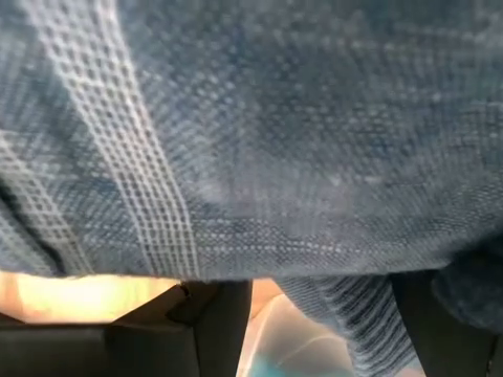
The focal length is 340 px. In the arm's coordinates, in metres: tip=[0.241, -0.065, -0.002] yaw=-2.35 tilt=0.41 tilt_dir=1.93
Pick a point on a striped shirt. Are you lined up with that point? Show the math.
Striped shirt: pixel (340, 312)
Spot straight below the gripper: (319, 251)
Error right in the image: about 0.008 m
Error up in the image: about 0.001 m
Image right, in the arm's axes = (cos(yaw), sin(yaw)) = (cos(-2.35), sin(-2.35)) = (-0.703, -0.711)
Image up, in the arm's axes = (-sin(yaw), cos(yaw)) = (0.711, -0.703)
Move = error right * image right + error up * image up = 0.008 * (-0.703, -0.711) + 0.001 * (0.711, -0.703) = (-0.005, -0.006) m
New position = tip + move = (0.241, -0.065) + (-0.005, -0.006) = (0.236, -0.071) m
Length of the move = sqrt((-0.005)^2 + (-0.006)^2) = 0.008 m
Lined up (within 0.02 m)? 0.008 < 0.02, so yes
